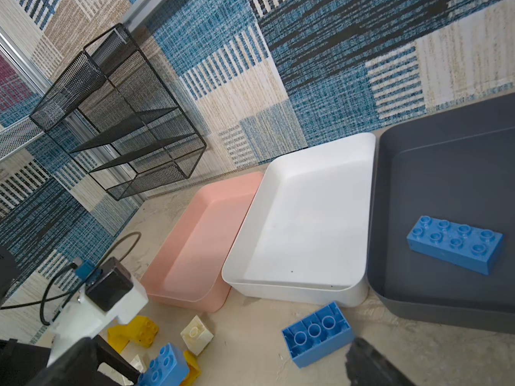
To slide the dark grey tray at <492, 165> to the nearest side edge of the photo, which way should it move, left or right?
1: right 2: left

1

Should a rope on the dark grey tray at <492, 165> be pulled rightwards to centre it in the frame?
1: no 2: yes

1

